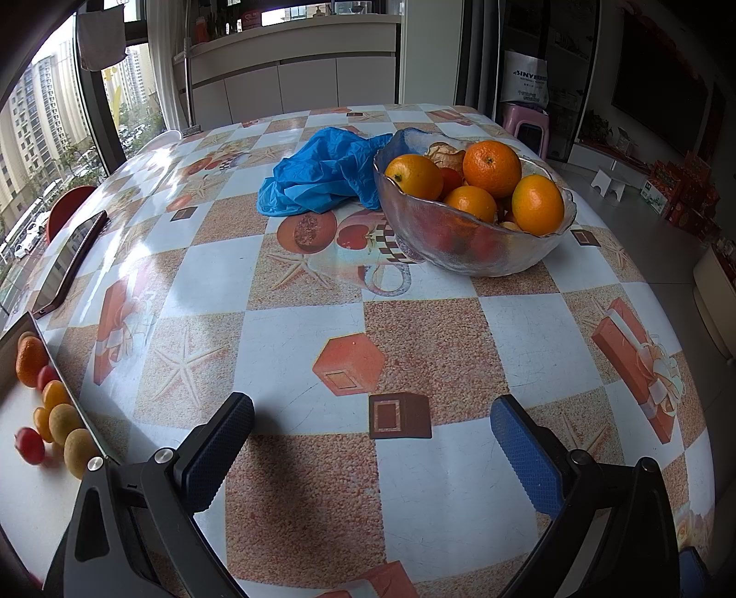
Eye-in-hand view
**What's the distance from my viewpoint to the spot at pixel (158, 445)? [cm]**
9.7 centimeters

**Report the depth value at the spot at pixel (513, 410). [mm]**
89 millimeters

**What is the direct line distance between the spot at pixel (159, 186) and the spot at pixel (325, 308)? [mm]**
315 millimeters

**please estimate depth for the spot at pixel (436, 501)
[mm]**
91 millimeters

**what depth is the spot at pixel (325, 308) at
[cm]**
14.5 centimeters

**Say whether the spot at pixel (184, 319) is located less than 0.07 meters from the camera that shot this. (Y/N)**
N

